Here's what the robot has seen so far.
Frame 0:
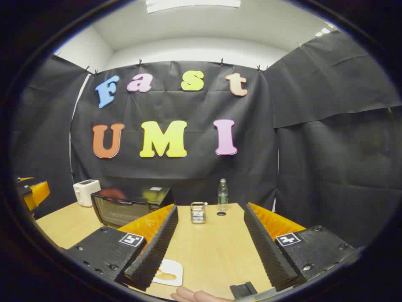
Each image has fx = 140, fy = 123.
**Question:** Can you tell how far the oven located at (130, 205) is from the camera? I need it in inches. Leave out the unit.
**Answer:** 17.6

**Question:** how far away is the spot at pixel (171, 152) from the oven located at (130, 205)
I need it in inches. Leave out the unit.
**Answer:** 23.2

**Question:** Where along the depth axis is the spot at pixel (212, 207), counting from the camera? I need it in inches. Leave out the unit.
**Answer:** 33.0

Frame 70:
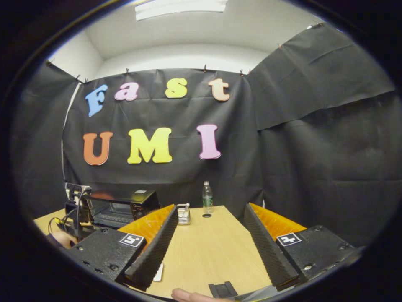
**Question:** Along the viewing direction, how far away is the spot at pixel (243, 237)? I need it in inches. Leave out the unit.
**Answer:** 17.4

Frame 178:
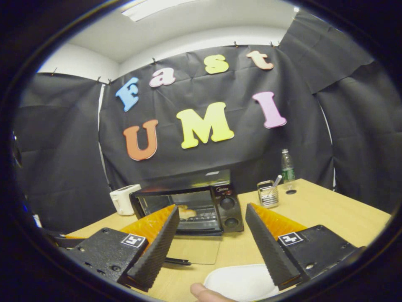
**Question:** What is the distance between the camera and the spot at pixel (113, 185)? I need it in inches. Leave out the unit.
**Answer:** 41.2

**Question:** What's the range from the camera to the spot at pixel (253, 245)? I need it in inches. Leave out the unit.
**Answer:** 10.3

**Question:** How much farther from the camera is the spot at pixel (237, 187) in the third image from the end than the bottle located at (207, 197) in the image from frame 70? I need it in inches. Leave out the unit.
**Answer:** 8.0

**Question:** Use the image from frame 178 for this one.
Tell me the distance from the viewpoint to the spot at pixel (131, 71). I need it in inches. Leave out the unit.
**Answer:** 42.5

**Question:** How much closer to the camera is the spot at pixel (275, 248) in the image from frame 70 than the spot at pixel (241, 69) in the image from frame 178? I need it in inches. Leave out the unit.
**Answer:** 32.5

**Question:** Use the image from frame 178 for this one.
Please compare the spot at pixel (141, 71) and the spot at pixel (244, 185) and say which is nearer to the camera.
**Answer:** spot at pixel (244, 185)

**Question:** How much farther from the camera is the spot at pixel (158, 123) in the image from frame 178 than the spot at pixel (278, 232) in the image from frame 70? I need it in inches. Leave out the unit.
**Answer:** 35.3

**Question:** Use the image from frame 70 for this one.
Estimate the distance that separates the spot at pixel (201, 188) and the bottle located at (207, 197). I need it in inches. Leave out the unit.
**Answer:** 9.2

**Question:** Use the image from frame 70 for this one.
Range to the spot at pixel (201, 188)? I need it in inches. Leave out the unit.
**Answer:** 39.3

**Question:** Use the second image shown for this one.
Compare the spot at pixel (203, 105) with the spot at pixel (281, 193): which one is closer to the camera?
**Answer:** spot at pixel (281, 193)

